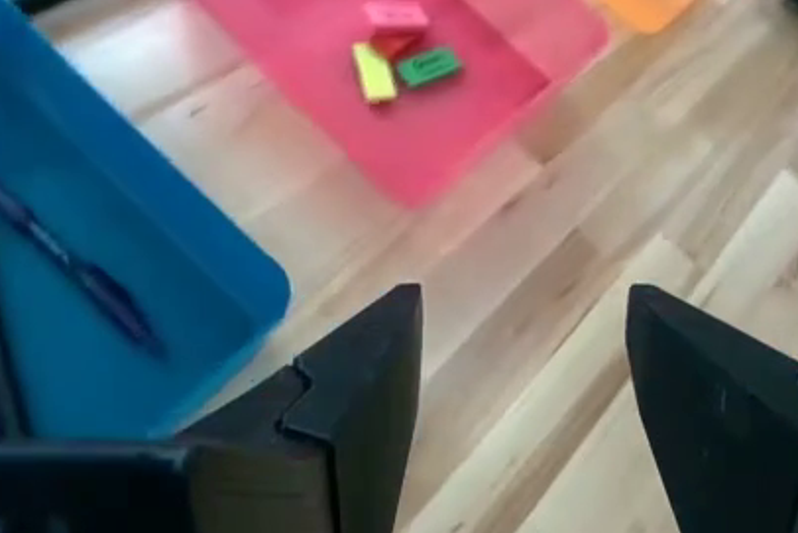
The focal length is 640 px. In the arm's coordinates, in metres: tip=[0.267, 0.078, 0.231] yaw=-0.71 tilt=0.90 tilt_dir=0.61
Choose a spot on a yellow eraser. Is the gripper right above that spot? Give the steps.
Yellow eraser: at (370, 63)
Where the gripper would land: (350, 479)
Error right in the image ≈ -0.014 m (as if seen from straight overhead; perspective puts the point's pixel right of the landing spot)
Error up in the image ≈ 0.261 m
Image right, in the arm's axes = (cos(yaw), sin(yaw)) = (cos(-0.71), sin(-0.71)) = (0.758, -0.652)
Image up, in the arm's axes = (-sin(yaw), cos(yaw)) = (0.652, 0.758)
Move = error right × image right + error up × image up = -0.014 × (0.758, -0.652) + 0.261 × (0.652, 0.758) = (0.160, 0.207) m
New position = tip + move = (0.267, 0.078) + (0.160, 0.207) = (0.427, 0.285) m
Length of the move = √(0.160² + 0.207²) = 0.262 m
Lined up (within 0.02 m)? 0.262 ≥ 0.02, so no
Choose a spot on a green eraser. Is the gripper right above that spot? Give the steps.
Green eraser: at (437, 63)
Where the gripper would land: (350, 479)
Error right in the image ≈ 0.033 m
Error up in the image ≈ 0.273 m
Image right, in the arm's axes = (cos(yaw), sin(yaw)) = (cos(-0.71), sin(-0.71)) = (0.758, -0.652)
Image up, in the arm's axes = (-sin(yaw), cos(yaw)) = (0.652, 0.758)
Move = error right × image right + error up × image up = 0.033 × (0.758, -0.652) + 0.273 × (0.652, 0.758) = (0.203, 0.185) m
New position = tip + move = (0.267, 0.078) + (0.203, 0.185) = (0.470, 0.263) m
Length of the move = √(0.203² + 0.185²) = 0.275 m
Lined up (within 0.02 m)? 0.275 ≥ 0.02, so no
